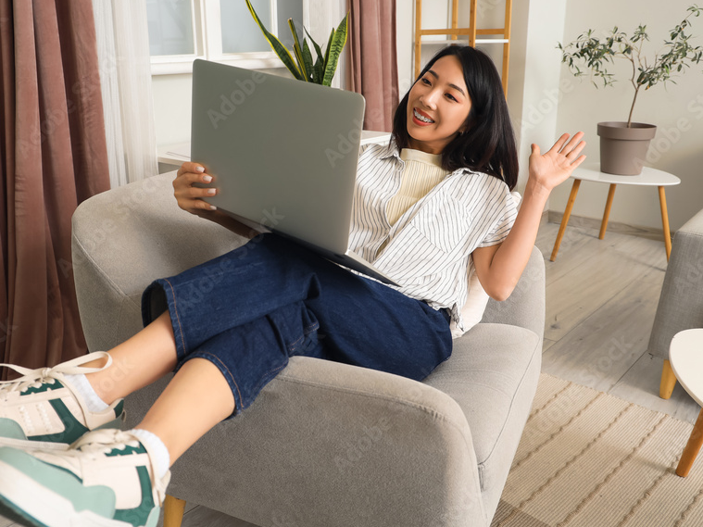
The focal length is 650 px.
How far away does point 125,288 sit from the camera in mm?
1144

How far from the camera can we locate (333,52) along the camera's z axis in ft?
7.55

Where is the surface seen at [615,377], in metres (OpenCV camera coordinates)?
(0.84, 0.36, 2.12)

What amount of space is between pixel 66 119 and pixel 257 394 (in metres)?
1.15

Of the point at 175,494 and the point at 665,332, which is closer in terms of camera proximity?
the point at 175,494

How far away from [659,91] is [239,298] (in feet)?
9.90

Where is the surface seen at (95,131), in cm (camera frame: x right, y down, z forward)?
(-74, -38, 184)

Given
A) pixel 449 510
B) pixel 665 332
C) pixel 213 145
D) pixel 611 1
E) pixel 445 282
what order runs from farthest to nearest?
pixel 611 1 → pixel 665 332 → pixel 445 282 → pixel 213 145 → pixel 449 510

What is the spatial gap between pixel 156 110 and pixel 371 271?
142 centimetres

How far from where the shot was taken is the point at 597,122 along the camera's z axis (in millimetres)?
3541

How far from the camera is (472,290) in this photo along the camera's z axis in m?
1.47

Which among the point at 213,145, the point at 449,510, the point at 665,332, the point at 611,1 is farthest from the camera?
the point at 611,1

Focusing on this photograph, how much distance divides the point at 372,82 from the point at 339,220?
1902 millimetres

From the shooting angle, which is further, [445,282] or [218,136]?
[445,282]

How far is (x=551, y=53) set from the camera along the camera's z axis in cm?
354

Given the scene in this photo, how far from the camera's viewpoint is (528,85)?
3471mm

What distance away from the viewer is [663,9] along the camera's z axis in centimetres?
323

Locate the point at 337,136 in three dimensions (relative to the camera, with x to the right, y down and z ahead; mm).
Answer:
(-21, -182, 930)

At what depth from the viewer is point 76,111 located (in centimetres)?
182

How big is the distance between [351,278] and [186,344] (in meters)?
0.33

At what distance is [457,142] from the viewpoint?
151 centimetres

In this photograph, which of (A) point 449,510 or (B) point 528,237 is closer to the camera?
(A) point 449,510

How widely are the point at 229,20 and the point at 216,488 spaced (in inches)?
73.0
